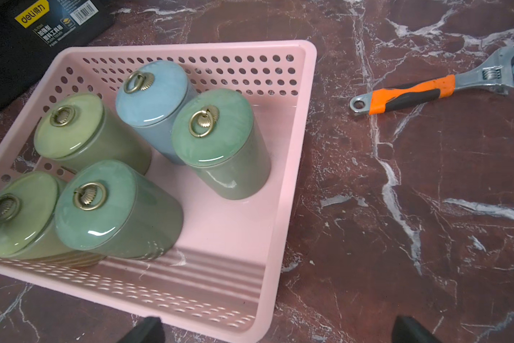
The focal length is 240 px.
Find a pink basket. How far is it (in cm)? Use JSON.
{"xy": [208, 287], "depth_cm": 25.6}
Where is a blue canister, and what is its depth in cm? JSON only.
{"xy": [156, 91], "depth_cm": 24.2}
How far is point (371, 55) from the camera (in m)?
0.329
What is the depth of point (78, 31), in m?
0.443
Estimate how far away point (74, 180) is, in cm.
22.5
